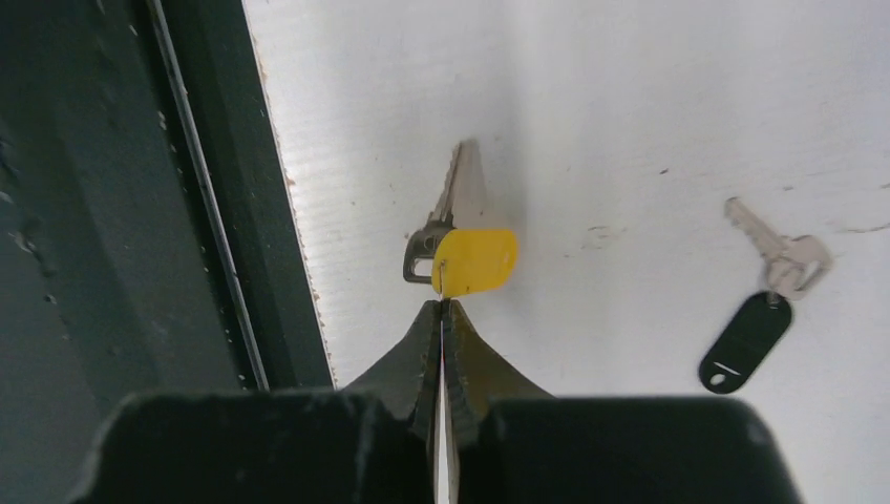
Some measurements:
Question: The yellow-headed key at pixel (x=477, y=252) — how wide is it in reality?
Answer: 23 millimetres.

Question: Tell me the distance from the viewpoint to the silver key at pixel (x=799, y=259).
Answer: 178 millimetres.

